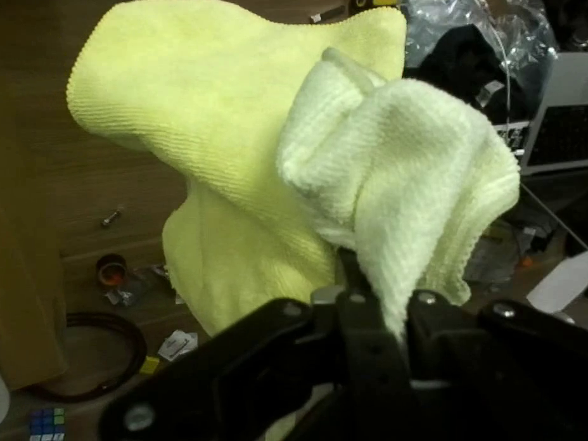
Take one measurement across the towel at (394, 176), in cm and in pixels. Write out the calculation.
True span ≈ 5.5 cm
Edge pixels: (319, 232), (480, 113)
Span in the image = √((480 − 319)² + (232 − 113)²) = 200 px
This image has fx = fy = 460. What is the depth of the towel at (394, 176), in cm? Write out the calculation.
Distance from the camera = focal length × true span / span in the image = 460 × 5.5 / 200 = 12.7 cm
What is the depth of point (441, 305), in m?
0.12
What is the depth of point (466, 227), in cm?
13.6
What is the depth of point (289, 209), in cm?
14.4
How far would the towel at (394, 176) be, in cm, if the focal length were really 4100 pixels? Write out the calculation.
Distance from the camera = focal length × true span / span in the image = 4100 × 5.5 / 200 = 112.8 cm
